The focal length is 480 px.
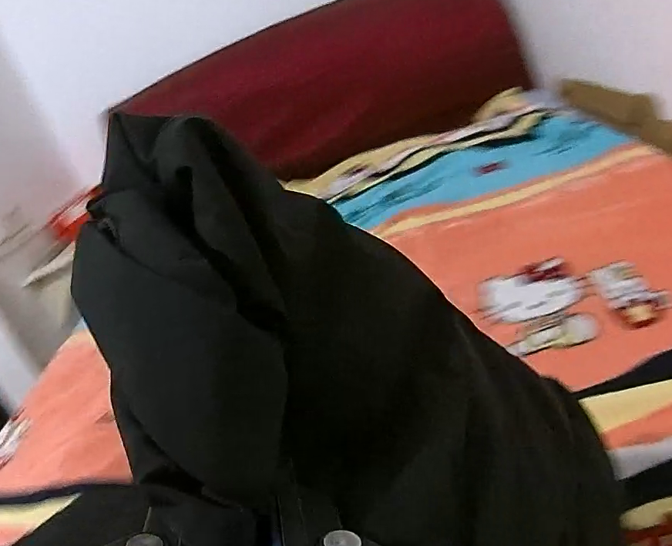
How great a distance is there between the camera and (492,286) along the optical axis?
0.675 metres

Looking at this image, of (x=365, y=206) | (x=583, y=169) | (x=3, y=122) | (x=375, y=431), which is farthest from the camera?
(x=3, y=122)

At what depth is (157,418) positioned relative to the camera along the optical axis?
8.2cm

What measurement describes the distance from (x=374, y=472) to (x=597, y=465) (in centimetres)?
14.6

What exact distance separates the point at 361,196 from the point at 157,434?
1.140 metres

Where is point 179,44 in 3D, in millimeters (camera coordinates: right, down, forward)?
(-529, -860, 1531)

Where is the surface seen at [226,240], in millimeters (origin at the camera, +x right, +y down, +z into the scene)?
(-21, -7, 92)

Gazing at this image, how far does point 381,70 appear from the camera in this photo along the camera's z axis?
1425 mm

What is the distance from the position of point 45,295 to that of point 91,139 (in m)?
0.689

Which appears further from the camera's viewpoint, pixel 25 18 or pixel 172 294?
pixel 25 18

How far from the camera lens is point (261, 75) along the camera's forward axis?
4.778ft

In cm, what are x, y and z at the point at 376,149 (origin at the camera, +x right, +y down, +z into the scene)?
(14.1, -40.3, 151.0)

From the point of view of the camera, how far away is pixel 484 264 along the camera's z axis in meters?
0.737

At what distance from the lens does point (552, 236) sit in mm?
726

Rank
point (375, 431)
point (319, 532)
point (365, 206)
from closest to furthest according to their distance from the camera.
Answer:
point (319, 532)
point (375, 431)
point (365, 206)

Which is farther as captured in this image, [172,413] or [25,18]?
[25,18]

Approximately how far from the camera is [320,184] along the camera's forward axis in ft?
4.722

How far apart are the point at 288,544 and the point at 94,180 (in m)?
2.009

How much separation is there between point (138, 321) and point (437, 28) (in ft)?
5.150

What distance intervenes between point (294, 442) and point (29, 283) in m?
1.622

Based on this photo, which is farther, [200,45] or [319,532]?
[200,45]

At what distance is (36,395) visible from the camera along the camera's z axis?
875 millimetres

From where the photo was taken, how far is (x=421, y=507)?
9.2 cm
